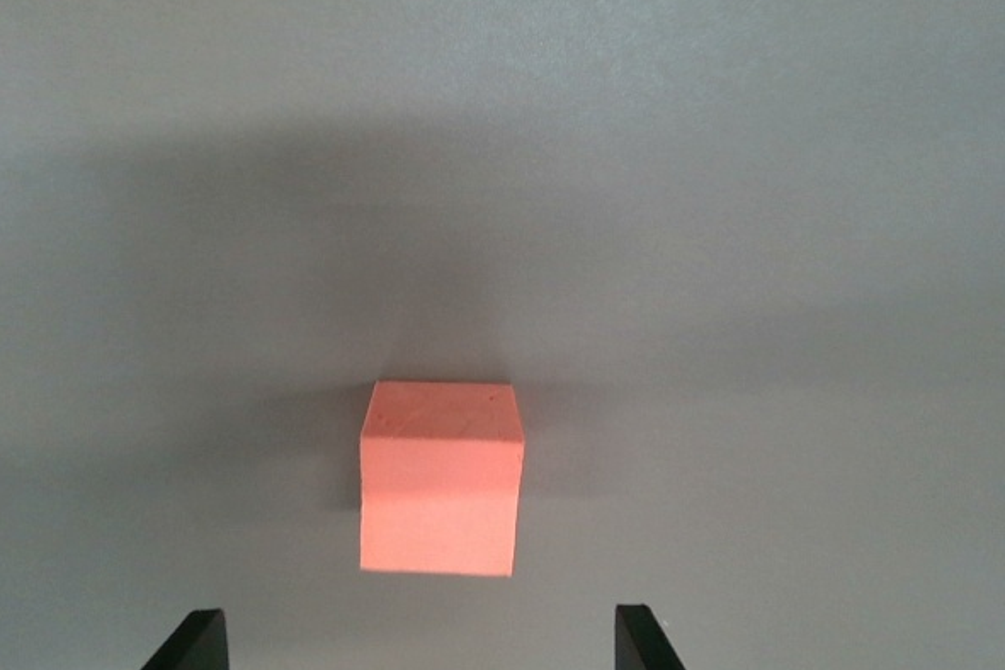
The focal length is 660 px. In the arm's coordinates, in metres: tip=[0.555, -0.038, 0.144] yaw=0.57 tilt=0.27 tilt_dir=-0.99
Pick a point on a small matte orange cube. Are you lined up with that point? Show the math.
Small matte orange cube: at (439, 475)
Spot straight below the gripper: (433, 439)
Gap right in the picture ≈ 0.002 m
Gap up in the picture ≈ -0.013 m
Picture right, in the arm's axes = (cos(yaw), sin(yaw)) = (cos(0.57), sin(0.57)) = (0.842, 0.540)
Picture up, in the arm's axes = (-sin(yaw), cos(yaw)) = (-0.540, 0.842)
Move = gap right · picture right + gap up · picture up = 0.002 · (0.842, 0.540) + (-0.013) · (-0.540, 0.842) = (0.009, -0.010) m
Goal = tip + move = (0.555, -0.038) + (0.009, -0.010) = (0.564, -0.048) m
Distance to move = √(0.009² + (-0.010)²) = 0.013 m
Lined up (within 0.02 m)? 0.013 < 0.02, so yes
